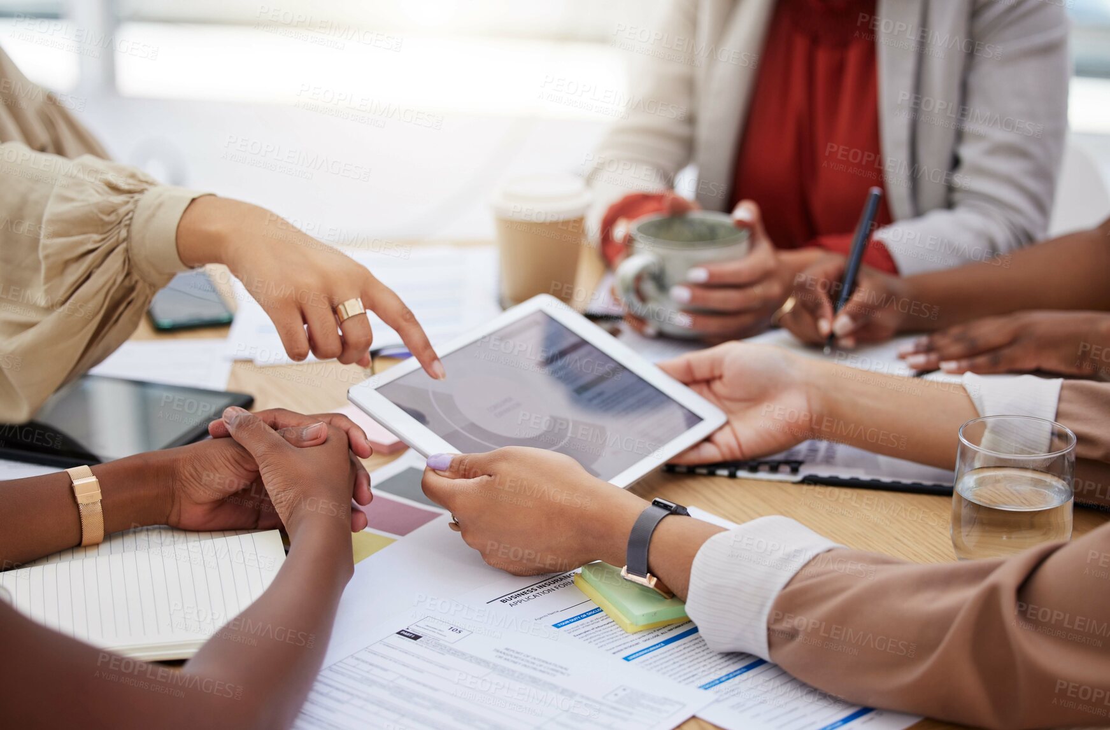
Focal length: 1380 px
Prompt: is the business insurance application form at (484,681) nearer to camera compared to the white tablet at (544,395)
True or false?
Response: True.

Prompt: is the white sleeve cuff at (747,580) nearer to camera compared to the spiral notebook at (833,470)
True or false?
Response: True.

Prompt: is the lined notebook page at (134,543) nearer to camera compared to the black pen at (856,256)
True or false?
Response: True.

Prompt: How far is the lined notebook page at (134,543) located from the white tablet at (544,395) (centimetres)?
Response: The distance is about 28.0 cm.

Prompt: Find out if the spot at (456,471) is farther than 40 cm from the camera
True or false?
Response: True.

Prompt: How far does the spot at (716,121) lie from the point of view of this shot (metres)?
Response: Its depth is about 1.433 m.

